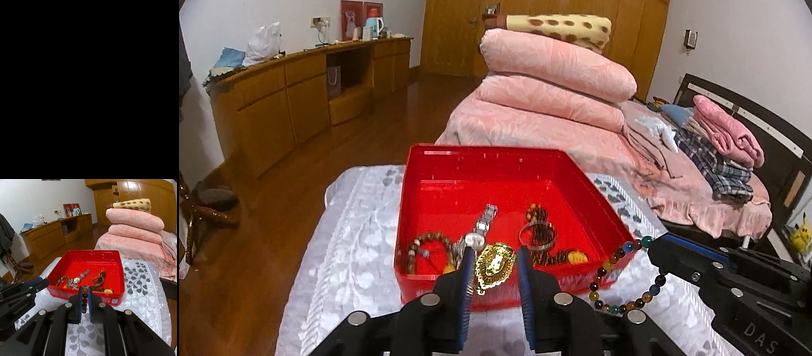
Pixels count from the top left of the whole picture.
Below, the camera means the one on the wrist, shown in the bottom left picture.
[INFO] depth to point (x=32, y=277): 118.0 centimetres
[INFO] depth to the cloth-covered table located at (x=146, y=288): 25.3 centimetres
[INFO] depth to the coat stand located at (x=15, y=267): 111.8 centimetres
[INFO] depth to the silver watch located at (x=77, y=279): 32.6 centimetres
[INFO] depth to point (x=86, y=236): 230.4 centimetres
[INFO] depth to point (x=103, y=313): 7.1 centimetres
